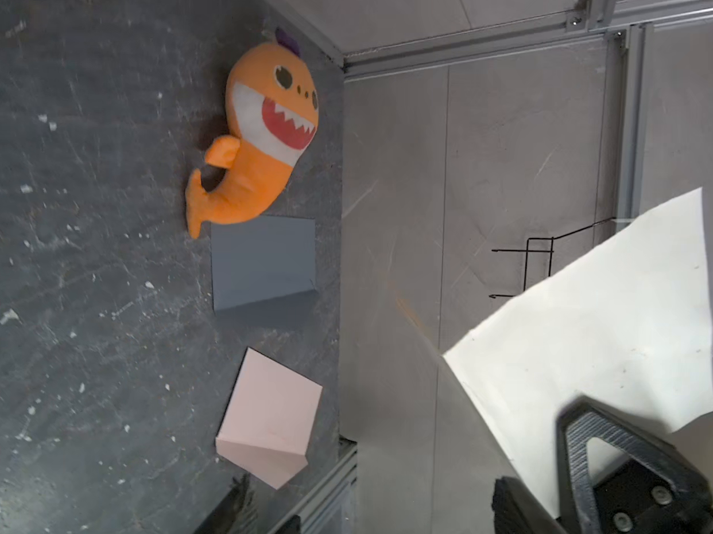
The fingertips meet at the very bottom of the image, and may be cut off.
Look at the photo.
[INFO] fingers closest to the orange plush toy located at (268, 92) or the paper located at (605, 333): paper
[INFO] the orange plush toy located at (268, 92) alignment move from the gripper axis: left: 11.7 cm / up: 7.7 cm
